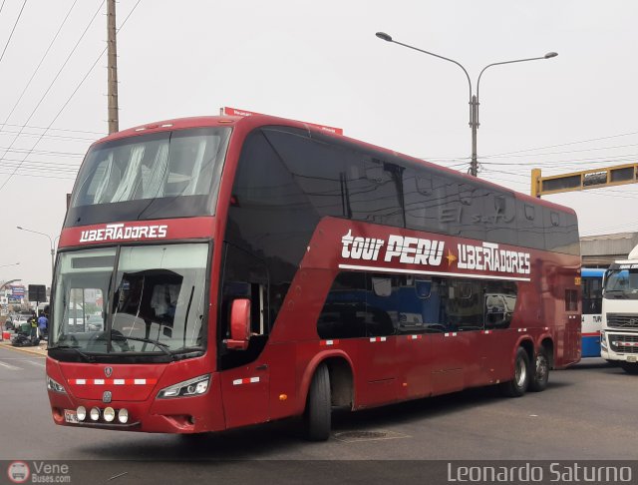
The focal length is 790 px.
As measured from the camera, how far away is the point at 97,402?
862 centimetres

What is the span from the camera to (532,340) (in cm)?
1658

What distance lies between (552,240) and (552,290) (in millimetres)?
1149

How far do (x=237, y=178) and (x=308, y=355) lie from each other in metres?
2.49

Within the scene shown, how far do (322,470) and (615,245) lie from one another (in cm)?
4533

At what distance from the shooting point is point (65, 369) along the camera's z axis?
8945 millimetres

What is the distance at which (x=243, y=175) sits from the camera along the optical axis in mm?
9188

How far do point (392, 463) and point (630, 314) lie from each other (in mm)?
13918

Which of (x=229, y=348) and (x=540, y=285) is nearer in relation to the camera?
(x=229, y=348)

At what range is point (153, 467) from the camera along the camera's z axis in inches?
336

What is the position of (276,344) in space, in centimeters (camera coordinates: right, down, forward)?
(-51, 123, 947)

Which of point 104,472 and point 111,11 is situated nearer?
point 104,472

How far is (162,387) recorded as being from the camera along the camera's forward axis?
8383mm

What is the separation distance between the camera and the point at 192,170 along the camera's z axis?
9.11 m

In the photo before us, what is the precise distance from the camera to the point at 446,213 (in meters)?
13.5

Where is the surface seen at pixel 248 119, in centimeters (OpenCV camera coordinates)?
(-84, -148, 944)

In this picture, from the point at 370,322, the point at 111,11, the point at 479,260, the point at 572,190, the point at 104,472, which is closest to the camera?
the point at 104,472

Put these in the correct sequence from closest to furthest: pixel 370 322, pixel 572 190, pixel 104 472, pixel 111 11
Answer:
pixel 104 472, pixel 370 322, pixel 111 11, pixel 572 190

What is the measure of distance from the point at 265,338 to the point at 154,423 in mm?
1653

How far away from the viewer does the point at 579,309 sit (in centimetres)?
1903

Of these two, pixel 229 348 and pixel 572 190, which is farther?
pixel 572 190

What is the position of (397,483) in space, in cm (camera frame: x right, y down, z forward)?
(77, 237, 776)

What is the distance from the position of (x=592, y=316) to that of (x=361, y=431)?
46.8ft
